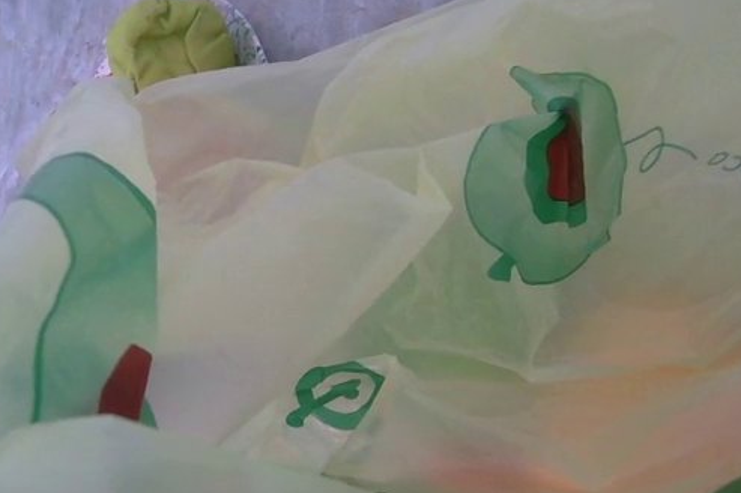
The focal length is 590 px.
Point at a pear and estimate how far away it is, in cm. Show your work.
Pixel: (172, 36)
Endpoints: (107, 53), (225, 22)
Apparent span = √((225 − 107)² + (53 − 22)²) = 122 px
Physical span ≈ 6.2 cm
Depth = focal length × physical span / apparent span = 590 × 6.2 / 122 = 30.0 cm
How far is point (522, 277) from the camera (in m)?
0.192
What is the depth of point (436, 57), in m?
0.214
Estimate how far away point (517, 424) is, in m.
0.178
